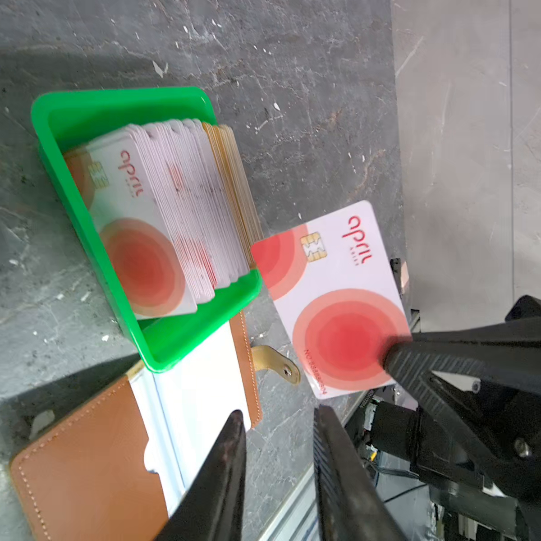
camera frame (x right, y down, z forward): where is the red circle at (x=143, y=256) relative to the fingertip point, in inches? (-2.8, -2.0, 2.5)
